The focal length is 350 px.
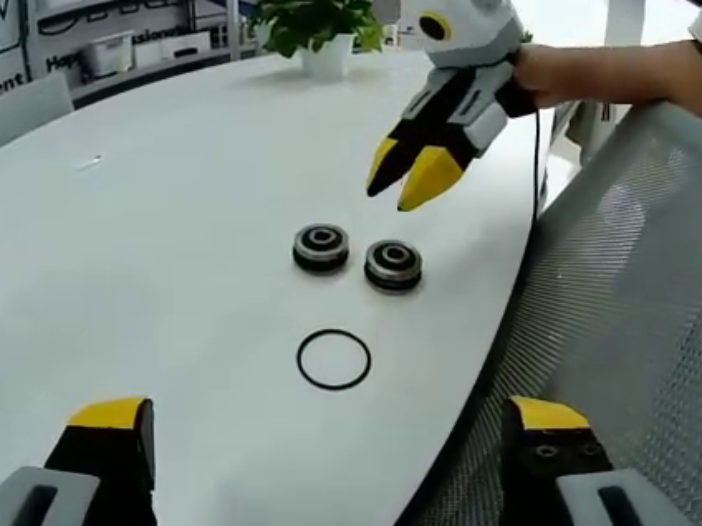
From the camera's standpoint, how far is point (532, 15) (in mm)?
3720

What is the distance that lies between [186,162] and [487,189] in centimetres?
38.5

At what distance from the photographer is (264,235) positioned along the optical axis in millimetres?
299

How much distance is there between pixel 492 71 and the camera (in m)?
0.21

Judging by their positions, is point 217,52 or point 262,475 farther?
point 217,52

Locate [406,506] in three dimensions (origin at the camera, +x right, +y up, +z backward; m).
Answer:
(0.028, -0.120, -0.140)

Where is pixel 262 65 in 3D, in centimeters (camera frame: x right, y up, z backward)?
(-31.0, 69.4, -106.3)

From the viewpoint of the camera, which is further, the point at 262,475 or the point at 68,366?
the point at 68,366

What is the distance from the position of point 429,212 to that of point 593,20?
5726 millimetres

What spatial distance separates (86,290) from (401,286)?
10.12 inches

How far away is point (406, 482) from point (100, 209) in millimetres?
401

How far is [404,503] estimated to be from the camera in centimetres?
14.1

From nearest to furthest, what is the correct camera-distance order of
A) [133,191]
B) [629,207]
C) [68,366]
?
[68,366] → [629,207] → [133,191]

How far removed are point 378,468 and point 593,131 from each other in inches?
42.30

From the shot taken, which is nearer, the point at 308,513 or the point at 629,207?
the point at 308,513

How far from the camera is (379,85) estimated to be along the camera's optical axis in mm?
808

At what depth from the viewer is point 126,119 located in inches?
23.66

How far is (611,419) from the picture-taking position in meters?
0.13

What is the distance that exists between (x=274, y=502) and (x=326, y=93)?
2.458 feet

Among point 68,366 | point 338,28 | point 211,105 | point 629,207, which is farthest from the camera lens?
point 338,28

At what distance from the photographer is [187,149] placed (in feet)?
1.48

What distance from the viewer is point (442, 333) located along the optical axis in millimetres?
226

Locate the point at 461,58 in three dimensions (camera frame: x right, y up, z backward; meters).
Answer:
(0.087, 0.157, -0.228)
